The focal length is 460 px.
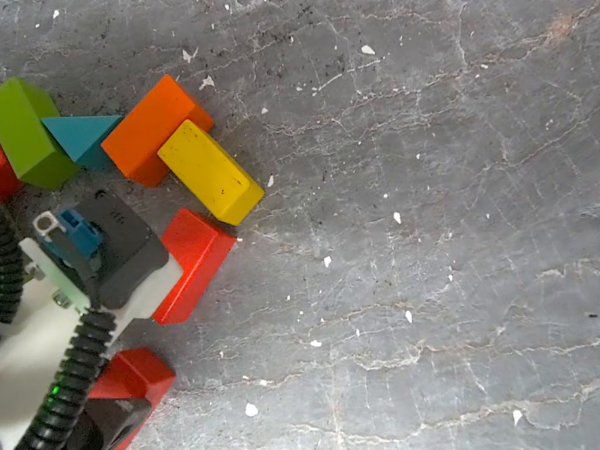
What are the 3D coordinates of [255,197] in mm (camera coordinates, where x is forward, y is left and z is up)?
(293, 26, 16)

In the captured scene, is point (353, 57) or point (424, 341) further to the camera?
point (353, 57)

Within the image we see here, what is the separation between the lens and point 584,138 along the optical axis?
252mm

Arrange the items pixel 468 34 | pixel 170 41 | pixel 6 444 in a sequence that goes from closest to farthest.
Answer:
pixel 6 444
pixel 468 34
pixel 170 41

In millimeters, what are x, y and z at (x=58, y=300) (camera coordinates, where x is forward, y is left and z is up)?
(187, 89, -27)

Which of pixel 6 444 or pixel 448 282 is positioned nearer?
pixel 6 444

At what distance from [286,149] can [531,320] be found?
180 mm

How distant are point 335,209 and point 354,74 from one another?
0.08m

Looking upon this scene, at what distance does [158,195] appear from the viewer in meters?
0.32

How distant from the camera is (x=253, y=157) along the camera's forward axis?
308 mm

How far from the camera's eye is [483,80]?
0.895 feet

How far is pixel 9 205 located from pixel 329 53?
24.6 cm

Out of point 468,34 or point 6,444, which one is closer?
point 6,444

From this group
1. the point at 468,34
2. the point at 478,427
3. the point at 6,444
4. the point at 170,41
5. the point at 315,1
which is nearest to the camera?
the point at 6,444

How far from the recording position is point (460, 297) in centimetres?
26.1

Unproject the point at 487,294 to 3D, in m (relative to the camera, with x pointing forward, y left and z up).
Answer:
(0.257, -0.112, -0.039)

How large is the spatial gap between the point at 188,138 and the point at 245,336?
0.391 feet

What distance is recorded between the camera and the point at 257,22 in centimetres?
31.9

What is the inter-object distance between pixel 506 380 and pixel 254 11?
0.904 ft

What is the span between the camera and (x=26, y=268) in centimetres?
19.4

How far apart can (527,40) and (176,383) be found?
0.30 metres

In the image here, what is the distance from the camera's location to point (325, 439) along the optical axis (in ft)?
0.90

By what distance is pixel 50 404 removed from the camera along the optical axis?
160 millimetres
